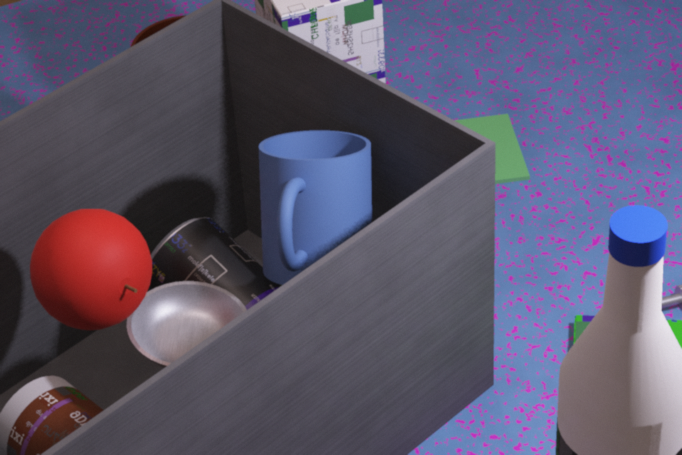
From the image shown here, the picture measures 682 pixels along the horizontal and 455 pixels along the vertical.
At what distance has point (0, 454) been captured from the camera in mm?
1174

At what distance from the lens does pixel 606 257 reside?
134.0 centimetres

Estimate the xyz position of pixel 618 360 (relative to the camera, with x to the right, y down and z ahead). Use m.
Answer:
(0.152, 0.073, 0.947)

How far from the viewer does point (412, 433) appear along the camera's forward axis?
1189mm

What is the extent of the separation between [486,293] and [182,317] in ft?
0.678

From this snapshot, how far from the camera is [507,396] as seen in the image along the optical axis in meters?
1.234

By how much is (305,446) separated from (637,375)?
24.4cm

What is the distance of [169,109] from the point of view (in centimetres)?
125.2

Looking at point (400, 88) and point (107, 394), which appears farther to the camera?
point (400, 88)

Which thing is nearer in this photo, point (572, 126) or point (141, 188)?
point (141, 188)

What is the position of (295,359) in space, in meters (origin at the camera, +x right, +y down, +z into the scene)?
(-0.028, 0.079, 1.045)

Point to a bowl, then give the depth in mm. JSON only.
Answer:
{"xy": [180, 318], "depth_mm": 1162}

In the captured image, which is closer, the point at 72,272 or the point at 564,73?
the point at 72,272

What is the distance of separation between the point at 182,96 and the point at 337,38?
0.121 meters

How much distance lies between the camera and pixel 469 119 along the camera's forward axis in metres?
1.475

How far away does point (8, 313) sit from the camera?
4.021 ft

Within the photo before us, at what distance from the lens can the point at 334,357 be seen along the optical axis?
3.528 feet

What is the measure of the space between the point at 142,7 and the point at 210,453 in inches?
28.04
